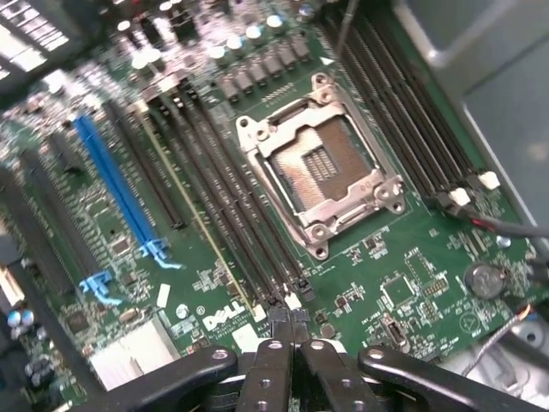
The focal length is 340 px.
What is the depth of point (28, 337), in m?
0.210
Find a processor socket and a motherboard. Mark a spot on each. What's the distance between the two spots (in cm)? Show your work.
Processor socket: at (321, 166), depth ≈ 21.1 cm
Motherboard: at (216, 171), depth ≈ 20.9 cm
Offset across the image ≈ 6.5 cm
Depth offset = 21.1 − 20.9 = 0.2 cm
Straight-line distance = √(offset across the image² + depth offset²) = √(6.5² + 0.2²) = 6.5 cm
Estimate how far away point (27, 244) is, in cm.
21.0
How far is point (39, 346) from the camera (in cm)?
21.0
